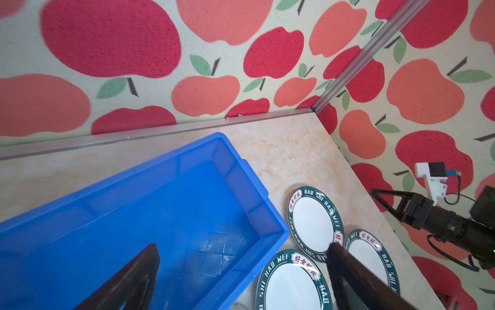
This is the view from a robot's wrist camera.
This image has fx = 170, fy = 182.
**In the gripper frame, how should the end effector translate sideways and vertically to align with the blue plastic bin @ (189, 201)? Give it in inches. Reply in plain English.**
The alignment correction needed for the blue plastic bin @ (189, 201) in the gripper's own frame is 4.5 inches left and 6.8 inches down.

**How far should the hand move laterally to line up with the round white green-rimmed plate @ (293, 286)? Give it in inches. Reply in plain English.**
The arm's lateral step to align the jaws with the round white green-rimmed plate @ (293, 286) is 4.3 inches right.

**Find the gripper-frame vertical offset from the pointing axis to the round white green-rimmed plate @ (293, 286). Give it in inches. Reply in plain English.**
Viewed through the wrist-mounted camera, the round white green-rimmed plate @ (293, 286) is displaced vertically from the gripper's boresight by 12.9 inches down.

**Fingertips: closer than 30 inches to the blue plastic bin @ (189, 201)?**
yes

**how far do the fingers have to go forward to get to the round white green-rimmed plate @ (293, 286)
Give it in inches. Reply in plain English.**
Projected onto the approach axis, the distance from the fingertips to the round white green-rimmed plate @ (293, 286) comes to 5.9 inches.

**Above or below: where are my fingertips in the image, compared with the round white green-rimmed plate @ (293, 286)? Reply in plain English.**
In the image, the fingertips are above the round white green-rimmed plate @ (293, 286).

